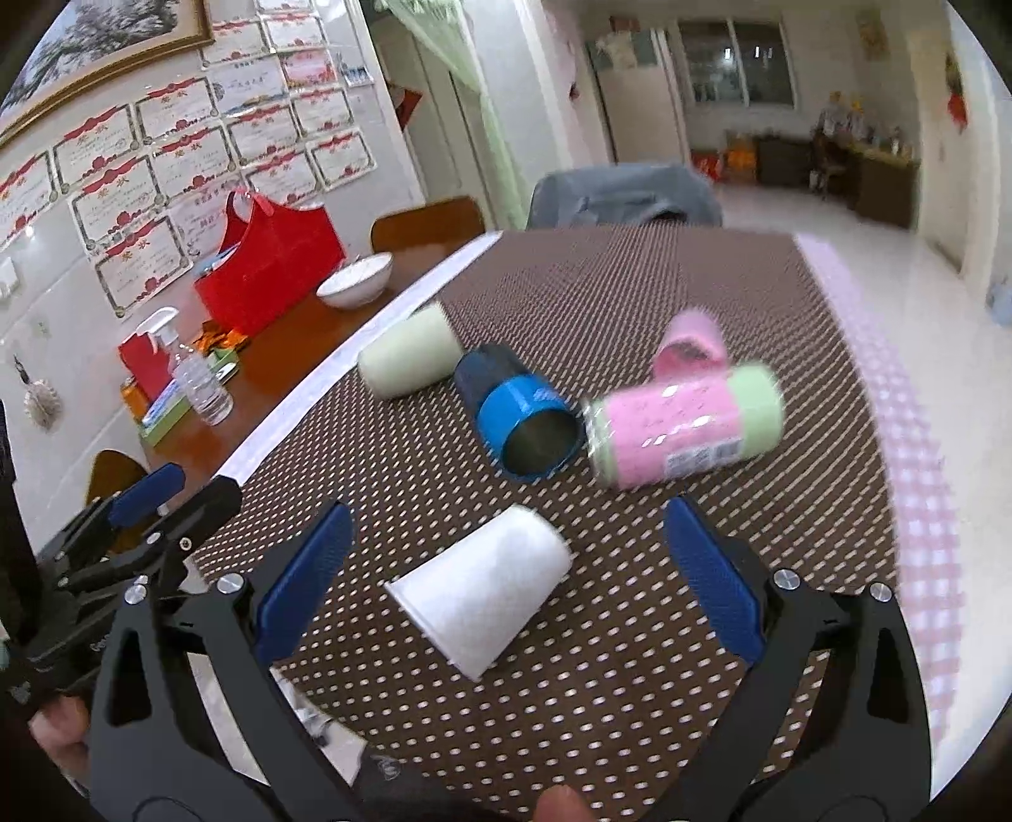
nearest pick (the pink-and-green cylindrical container at <684, 430>, the small pink cup at <689, 341>): The pink-and-green cylindrical container
the white paper cup at <480, 595> distance to camera: 17 centimetres
the small pink cup at <689, 341> to the white paper cup at <480, 595> straight line: 23 centimetres
the pale green cup at <412, 360> measured width: 7 centimetres
the pale green cup at <412, 360> camera distance: 38 centimetres
depth to the blue-and-black metal cup at <519, 411>: 26 centimetres
d(the pink-and-green cylindrical container at <684, 430>, the blue-and-black metal cup at <519, 411>): 11 centimetres
